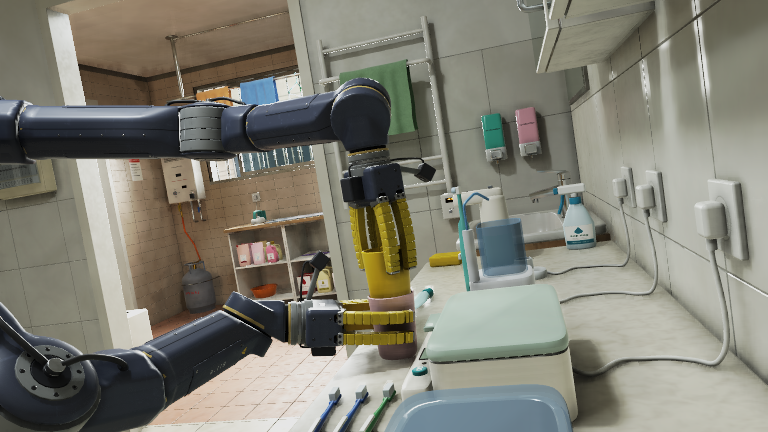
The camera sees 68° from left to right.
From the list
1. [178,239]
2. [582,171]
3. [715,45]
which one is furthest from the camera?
[178,239]

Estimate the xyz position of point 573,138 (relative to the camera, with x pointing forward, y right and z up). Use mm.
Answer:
(2220, 732, 299)

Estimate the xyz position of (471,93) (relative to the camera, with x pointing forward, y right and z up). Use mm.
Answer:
(2288, 349, 488)

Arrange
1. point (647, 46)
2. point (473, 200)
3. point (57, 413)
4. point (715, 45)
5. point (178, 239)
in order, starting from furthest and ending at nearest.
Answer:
point (178, 239), point (473, 200), point (647, 46), point (715, 45), point (57, 413)

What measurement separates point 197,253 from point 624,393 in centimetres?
577.4

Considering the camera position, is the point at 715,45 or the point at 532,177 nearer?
the point at 715,45

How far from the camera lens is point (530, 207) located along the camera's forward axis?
228.4cm

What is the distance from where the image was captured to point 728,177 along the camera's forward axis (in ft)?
2.08

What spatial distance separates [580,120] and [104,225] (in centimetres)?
227.1

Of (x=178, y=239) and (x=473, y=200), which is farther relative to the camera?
(x=178, y=239)

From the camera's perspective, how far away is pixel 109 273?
9.301 feet

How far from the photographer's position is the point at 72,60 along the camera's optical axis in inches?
109.92

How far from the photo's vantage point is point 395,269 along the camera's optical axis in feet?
2.73

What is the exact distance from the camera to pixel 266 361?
3732mm

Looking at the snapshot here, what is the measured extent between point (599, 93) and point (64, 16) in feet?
8.41

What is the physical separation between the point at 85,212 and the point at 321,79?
53.85 inches

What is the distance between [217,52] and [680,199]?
5.20 m

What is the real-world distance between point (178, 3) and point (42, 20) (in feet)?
4.51

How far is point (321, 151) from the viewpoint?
2.44 metres

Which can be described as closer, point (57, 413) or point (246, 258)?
point (57, 413)

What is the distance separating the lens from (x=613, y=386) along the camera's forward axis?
2.141 feet

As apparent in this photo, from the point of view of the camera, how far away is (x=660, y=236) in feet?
3.29

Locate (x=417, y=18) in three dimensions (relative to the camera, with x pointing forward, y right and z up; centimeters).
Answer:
(230.4, 13.4, 79.2)
